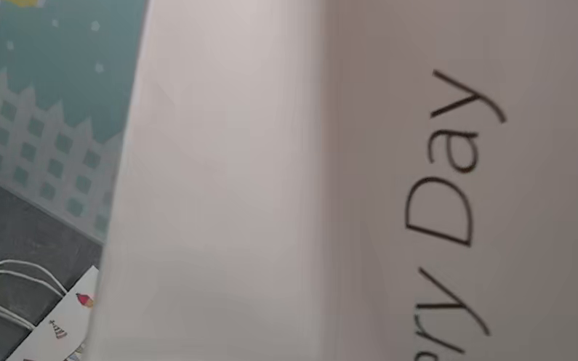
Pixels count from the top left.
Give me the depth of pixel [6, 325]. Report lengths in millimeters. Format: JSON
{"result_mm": 553}
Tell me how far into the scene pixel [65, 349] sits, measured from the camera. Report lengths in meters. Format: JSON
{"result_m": 0.56}
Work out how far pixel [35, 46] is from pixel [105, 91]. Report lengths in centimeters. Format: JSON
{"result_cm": 15}
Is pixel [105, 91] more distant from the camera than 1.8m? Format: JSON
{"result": false}
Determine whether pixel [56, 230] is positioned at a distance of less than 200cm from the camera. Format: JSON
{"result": true}
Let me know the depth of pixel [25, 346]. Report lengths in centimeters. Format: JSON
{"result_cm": 53}
